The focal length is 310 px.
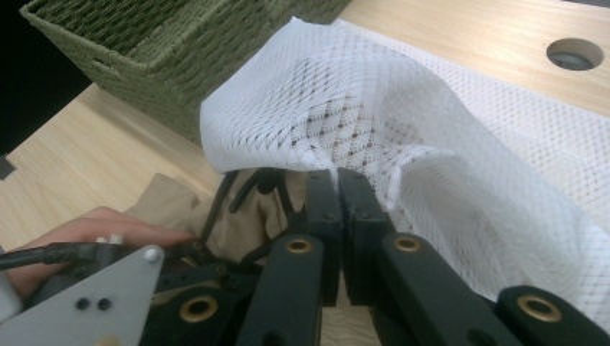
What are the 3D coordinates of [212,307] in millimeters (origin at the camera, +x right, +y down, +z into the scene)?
(-17, 25, 57)

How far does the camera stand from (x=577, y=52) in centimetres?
33.8

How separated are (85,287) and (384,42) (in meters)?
0.38

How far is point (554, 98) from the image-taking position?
0.991 feet

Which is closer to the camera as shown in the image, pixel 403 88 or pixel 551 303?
pixel 551 303

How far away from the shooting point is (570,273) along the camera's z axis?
16.8cm

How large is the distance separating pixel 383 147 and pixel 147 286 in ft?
0.38

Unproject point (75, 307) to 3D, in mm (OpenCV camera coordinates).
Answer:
(-84, 49, 114)

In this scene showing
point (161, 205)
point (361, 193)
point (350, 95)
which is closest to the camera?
point (361, 193)

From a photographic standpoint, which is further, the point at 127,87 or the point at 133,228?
the point at 127,87

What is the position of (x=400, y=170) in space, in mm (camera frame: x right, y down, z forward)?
(40, -1, 130)

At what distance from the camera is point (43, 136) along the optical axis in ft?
1.41

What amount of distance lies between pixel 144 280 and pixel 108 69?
31.2 centimetres

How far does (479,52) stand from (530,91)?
0.07 meters

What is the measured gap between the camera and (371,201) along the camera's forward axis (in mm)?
85

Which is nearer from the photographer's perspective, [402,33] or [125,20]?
[402,33]

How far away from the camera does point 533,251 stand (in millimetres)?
165

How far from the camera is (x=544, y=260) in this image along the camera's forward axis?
166 mm

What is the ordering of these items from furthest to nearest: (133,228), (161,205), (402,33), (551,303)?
(402,33)
(161,205)
(133,228)
(551,303)

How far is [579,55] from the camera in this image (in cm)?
33.3

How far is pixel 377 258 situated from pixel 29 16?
1.597ft

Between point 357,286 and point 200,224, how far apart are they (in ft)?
0.82

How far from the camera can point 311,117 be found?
0.472 feet
